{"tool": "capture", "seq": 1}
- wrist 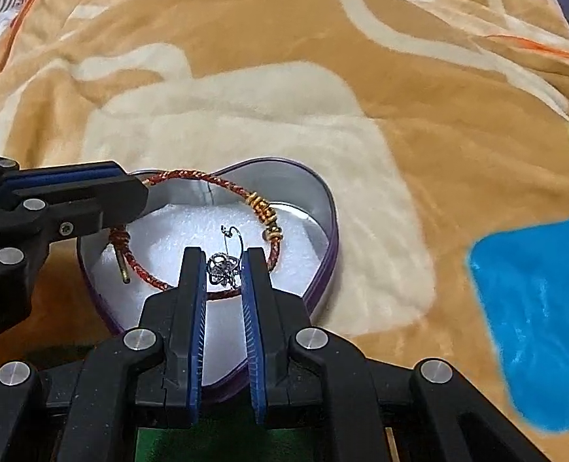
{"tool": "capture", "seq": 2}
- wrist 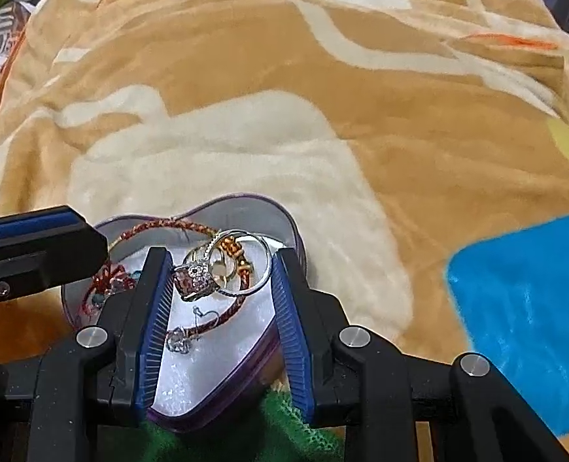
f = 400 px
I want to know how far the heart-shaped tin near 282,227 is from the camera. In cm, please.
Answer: About 16.2cm.
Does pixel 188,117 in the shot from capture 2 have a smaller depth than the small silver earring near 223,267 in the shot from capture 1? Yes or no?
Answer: No.
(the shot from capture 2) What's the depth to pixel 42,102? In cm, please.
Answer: About 27.0cm.
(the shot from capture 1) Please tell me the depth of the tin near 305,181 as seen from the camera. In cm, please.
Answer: About 16.2cm.
